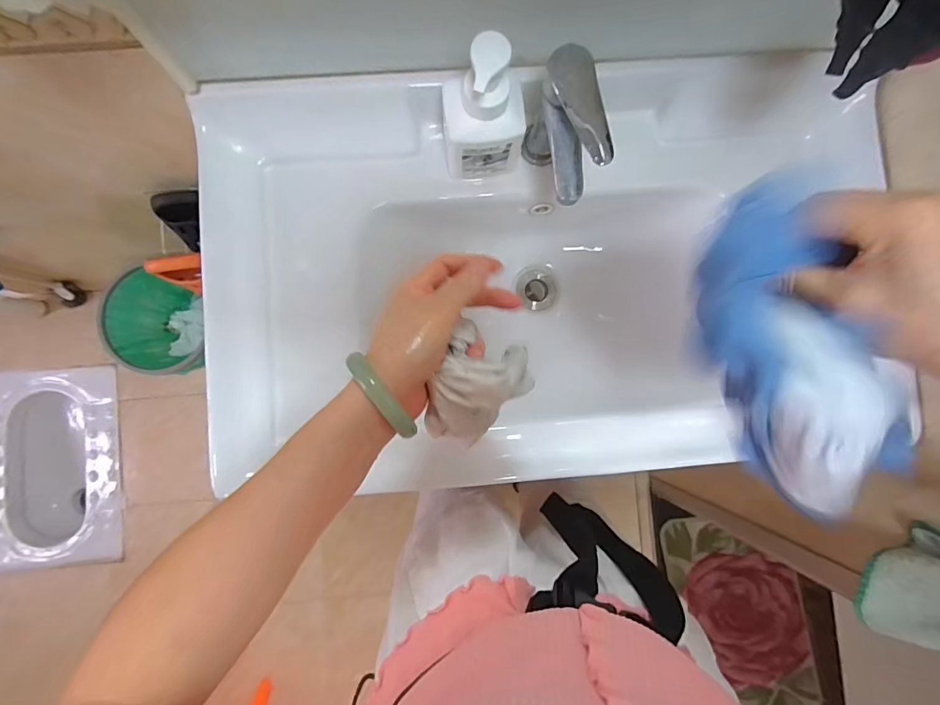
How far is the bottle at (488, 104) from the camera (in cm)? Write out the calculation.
Edges: (476, 35), (491, 174)
Actual size ≈ 14.7 cm
Apparent size = √((491 − 476)² + (174 − 35)²) = 140 px
Focal length ≈ 460 px
Depth = focal length × actual size ÷ apparent size = 460 × 14.7 ÷ 140 = 48.3 cm
